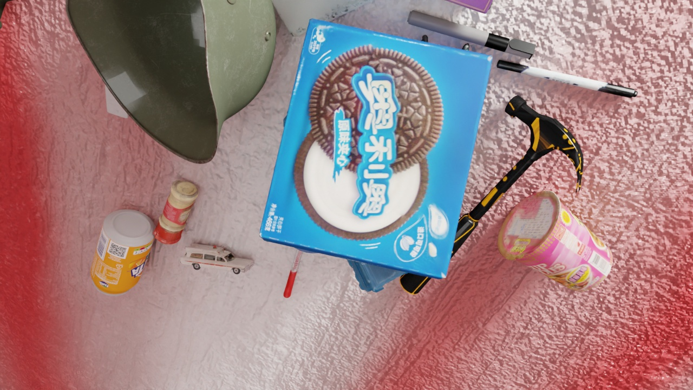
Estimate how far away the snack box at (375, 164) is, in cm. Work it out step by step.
Edge pixels: (394, 35), (347, 259)
True span ≈ 24.3 cm
Span in the image = √((394 - 347)² + (259 - 35)²) = 229 px
Focal length ≈ 500 px
Depth = focal length × true span / span in the image = 500 × 24.3 / 229 = 53.1 cm
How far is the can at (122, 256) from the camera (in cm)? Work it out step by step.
Edge pixels: (134, 210), (111, 294)
True span ≈ 14.2 cm
Span in the image = √((134 - 111)² + (294 - 210)²) = 87 px
Depth = focal length × true span / span in the image = 500 × 14.2 / 87 = 81.6 cm
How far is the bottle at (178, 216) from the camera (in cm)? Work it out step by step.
Edge pixels: (188, 180), (163, 243)
True span ≈ 10.4 cm
Span in the image = √((188 - 163)² + (243 - 180)²) = 68 px
Depth = focal length × true span / span in the image = 500 × 10.4 / 68 = 76.5 cm
